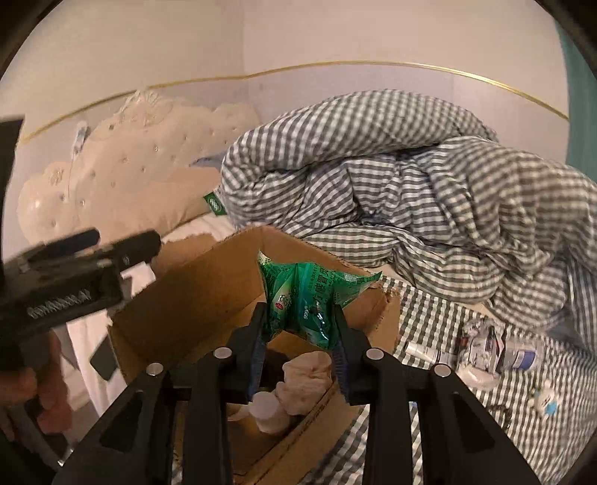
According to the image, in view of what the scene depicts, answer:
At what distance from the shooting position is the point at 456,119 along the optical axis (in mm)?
342

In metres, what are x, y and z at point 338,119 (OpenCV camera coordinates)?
(0.070, -0.226, 0.350)

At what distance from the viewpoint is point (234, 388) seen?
0.207 ft

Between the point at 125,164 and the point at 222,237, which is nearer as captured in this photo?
the point at 222,237

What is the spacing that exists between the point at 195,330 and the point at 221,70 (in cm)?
160.7

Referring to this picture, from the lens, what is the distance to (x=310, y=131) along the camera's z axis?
362 millimetres

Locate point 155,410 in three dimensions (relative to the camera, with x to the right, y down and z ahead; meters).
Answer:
(-0.041, 0.046, 0.044)

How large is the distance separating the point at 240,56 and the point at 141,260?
180.9 centimetres

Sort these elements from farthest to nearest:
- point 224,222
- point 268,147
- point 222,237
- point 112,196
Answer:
point 112,196 > point 224,222 > point 222,237 > point 268,147

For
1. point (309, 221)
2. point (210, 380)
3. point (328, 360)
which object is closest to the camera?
point (210, 380)

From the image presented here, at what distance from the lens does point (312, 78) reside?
1105mm

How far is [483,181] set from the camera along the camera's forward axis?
28.2 cm

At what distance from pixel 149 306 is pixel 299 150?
0.35m

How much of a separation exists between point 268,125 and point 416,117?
0.28m

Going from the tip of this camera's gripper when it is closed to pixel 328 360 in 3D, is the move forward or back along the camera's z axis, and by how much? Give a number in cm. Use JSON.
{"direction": "forward", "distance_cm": 13.0}

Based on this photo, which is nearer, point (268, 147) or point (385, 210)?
point (268, 147)

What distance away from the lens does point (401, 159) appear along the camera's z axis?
1.454 feet

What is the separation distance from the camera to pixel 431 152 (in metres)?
0.39

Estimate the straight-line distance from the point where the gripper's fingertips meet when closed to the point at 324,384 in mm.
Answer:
164

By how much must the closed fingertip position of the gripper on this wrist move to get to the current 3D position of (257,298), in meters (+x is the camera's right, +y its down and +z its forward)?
(-0.079, 0.055, 0.300)

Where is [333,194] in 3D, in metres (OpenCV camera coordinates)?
(0.074, -0.117, 0.474)

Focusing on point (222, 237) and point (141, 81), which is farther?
point (141, 81)

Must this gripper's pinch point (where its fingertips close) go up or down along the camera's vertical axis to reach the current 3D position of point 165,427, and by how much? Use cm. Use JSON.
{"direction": "down", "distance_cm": 1.6}

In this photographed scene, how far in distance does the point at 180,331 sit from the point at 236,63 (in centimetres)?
173.3

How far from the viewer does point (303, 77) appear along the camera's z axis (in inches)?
44.41

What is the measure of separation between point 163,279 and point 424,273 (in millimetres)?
447

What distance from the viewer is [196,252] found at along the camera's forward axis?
307 millimetres
